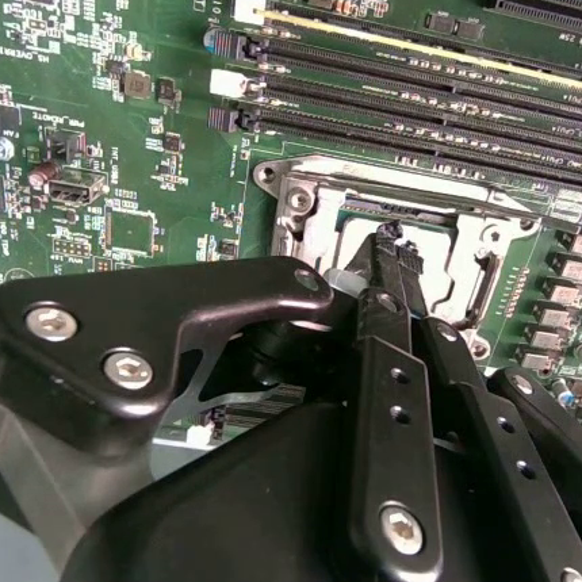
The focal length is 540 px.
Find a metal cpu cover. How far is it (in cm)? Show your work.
Pixel: (333, 200)
Endpoints: (265, 162), (496, 279)
Apparent size = sqrt((496 - 265)**2 + (279 - 162)**2) = 259 px
Physical size ~ 9.2 cm
Depth = focal length * physical size / apparent size = 540 * 9.2 / 259 = 19.2 cm
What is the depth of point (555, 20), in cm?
15.5
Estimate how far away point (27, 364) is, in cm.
6.6
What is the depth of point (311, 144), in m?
0.177
